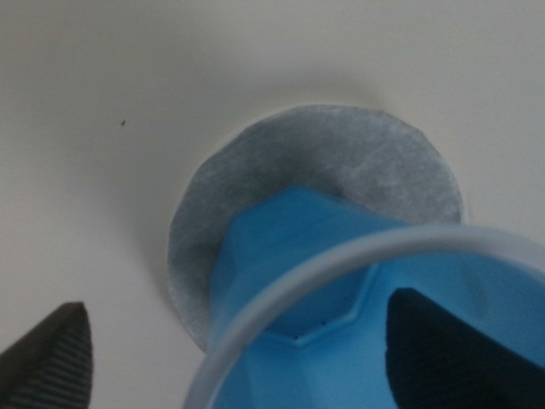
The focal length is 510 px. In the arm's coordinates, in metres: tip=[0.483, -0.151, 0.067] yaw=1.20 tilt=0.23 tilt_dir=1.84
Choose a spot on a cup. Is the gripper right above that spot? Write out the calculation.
Cup: at (341, 283)
Spot straight below the gripper: (220, 287)
Gap right in the image ~ 0.035 m
Gap up in the image ~ 0.000 m
Image right, in the arm's axes = (cos(yaw), sin(yaw)) = (cos(1.20), sin(1.20)) = (0.362, 0.932)
Image up, in the arm's axes = (-sin(yaw), cos(yaw)) = (-0.932, 0.362)
Move = gap right * image right + gap up * image up = 0.035 * (0.362, 0.932) + 0.000 * (-0.932, 0.362) = (0.013, 0.033) m
Goal = tip + move = (0.483, -0.151) + (0.013, 0.033) = (0.496, -0.118) m
Distance to move = sqrt(0.013**2 + 0.033**2) = 0.035 m
Lined up (within 0.02 m)? 0.035 >= 0.02, so no
